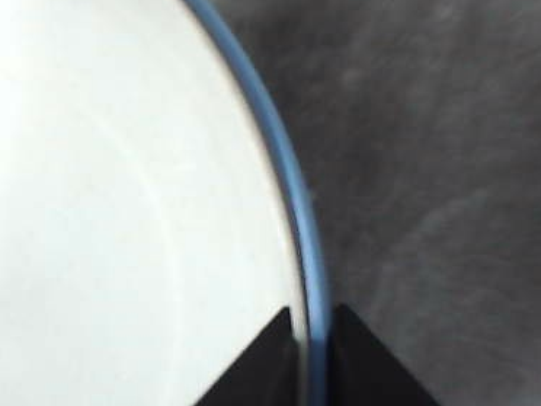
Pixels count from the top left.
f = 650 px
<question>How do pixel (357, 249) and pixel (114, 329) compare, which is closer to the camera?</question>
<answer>pixel (114, 329)</answer>
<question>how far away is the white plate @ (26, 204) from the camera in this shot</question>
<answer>16.7cm</answer>
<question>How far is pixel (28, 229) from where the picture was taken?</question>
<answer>16.8cm</answer>
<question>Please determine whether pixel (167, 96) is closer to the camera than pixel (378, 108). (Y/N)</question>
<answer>Y</answer>
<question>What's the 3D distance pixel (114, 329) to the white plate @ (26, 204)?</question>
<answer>3.8cm</answer>
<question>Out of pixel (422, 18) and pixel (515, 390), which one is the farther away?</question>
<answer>pixel (422, 18)</answer>
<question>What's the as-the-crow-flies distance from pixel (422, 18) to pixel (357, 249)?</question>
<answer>9.5cm</answer>
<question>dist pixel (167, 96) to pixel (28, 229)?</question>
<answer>5.3cm</answer>
